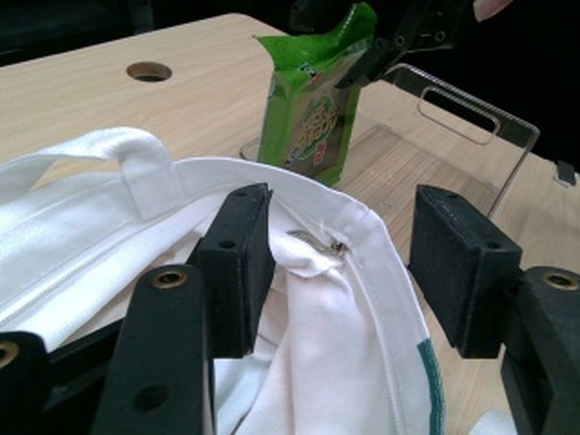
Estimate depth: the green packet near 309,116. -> That's 9.9 in.
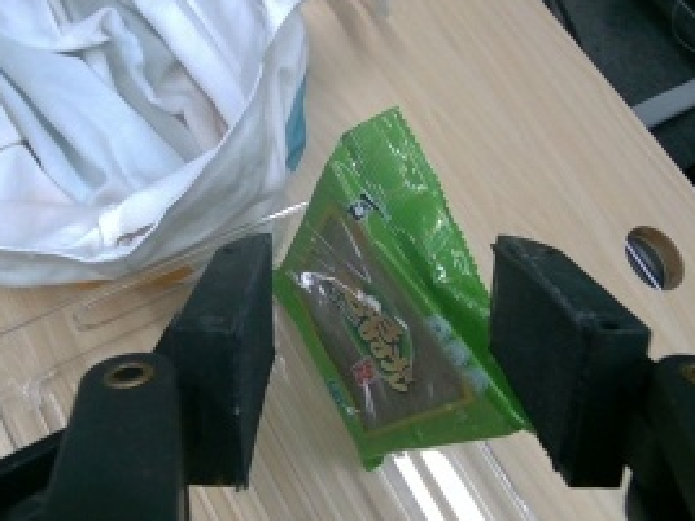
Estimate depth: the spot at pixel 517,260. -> That's 3.7 in.
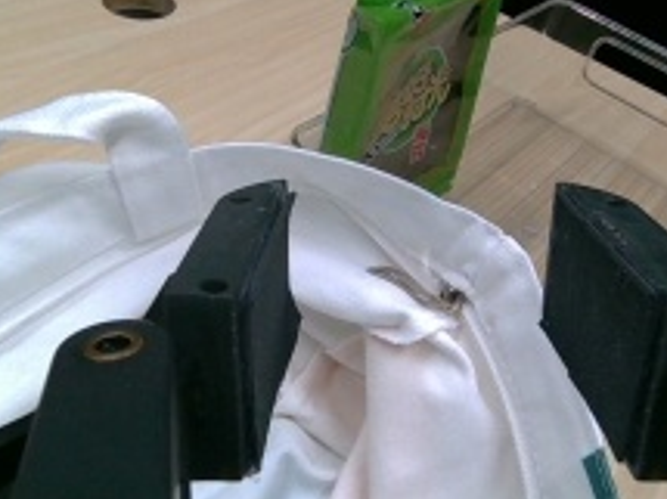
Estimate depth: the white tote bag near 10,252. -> That's 7.7 in.
